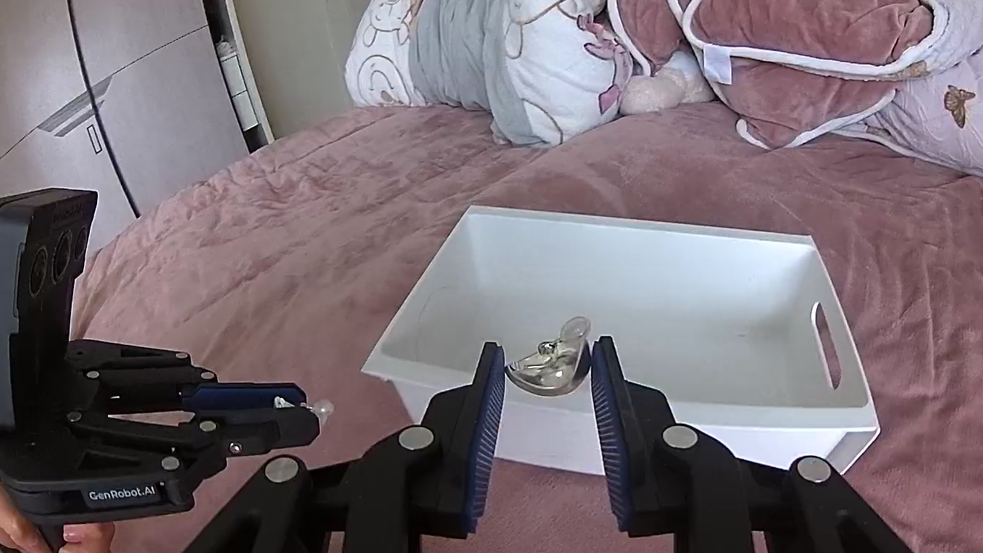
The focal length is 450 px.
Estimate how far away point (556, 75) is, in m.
0.637
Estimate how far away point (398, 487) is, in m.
0.065
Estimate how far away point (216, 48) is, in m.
1.612
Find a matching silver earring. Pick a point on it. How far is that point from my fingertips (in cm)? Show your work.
Where the fingertips would meet: at (553, 361), depth ≈ 12.9 cm
Matching silver earring: at (550, 368), depth ≈ 12.5 cm
Forward = object depth - fingertip depth = 12.5 - 12.9 = -0.4 cm
Right of the fingertips ≈ -0.1 cm
Down from the fingertips ≈ 0.1 cm
Straight-line distance = √(forward² + right² + down²) = √((-0.4)² + (-0.1)² + 0.1²) = 0.4 cm
